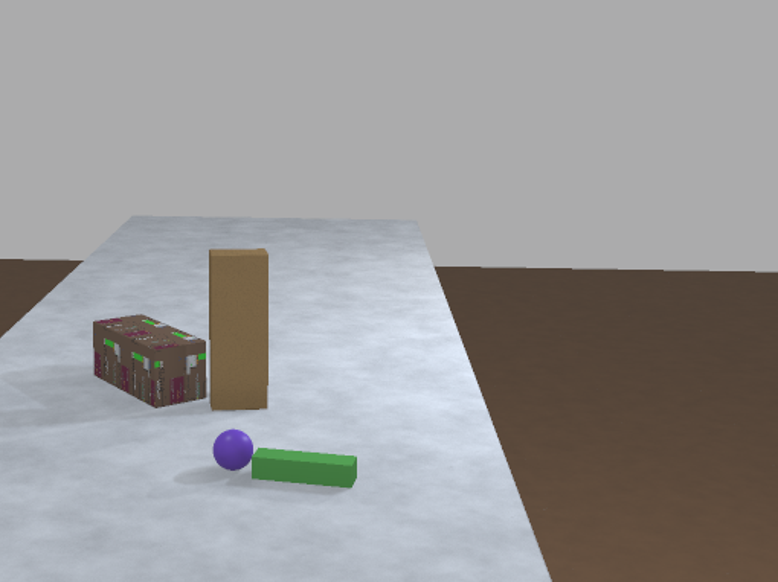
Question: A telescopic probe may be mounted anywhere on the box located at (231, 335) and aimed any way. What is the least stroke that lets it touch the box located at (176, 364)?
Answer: approx. 1.2 cm

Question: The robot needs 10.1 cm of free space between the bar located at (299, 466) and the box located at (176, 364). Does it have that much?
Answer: yes

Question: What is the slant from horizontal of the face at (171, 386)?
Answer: approx. 90 deg

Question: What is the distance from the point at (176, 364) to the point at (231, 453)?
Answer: approx. 23.4 cm

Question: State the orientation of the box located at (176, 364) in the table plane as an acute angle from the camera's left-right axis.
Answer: approx. 50 deg

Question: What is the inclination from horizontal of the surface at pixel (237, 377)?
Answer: approx. 90 deg

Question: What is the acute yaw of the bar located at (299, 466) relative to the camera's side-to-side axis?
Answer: approx. 9 deg

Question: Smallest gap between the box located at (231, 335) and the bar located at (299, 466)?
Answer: approx. 18.3 cm

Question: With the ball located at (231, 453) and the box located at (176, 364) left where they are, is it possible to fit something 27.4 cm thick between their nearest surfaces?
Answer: no

